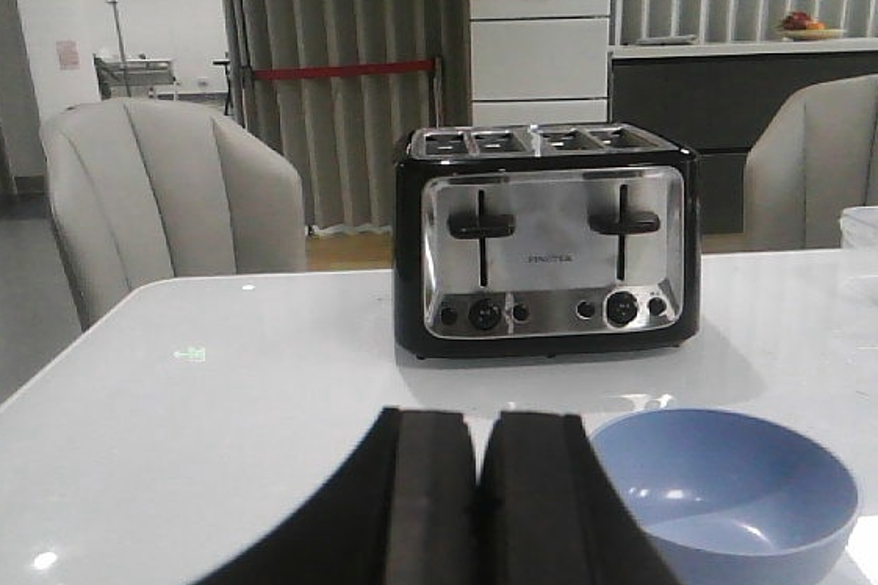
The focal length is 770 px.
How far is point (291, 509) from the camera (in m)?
0.46
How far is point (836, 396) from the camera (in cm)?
57.6
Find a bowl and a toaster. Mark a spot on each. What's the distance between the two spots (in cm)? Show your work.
Bowl: at (742, 502), depth: about 43.2 cm
Toaster: at (548, 240), depth: about 62.5 cm
Difference in the image plane: about 18.5 cm
Depth difference = 62.5 - 43.2 = 19.3 cm
Total distance = sqrt(difference in the image plane^2 + depth difference^2) = sqrt(18.5^2 + 19.3^2) = 26.7 cm
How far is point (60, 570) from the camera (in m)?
0.41
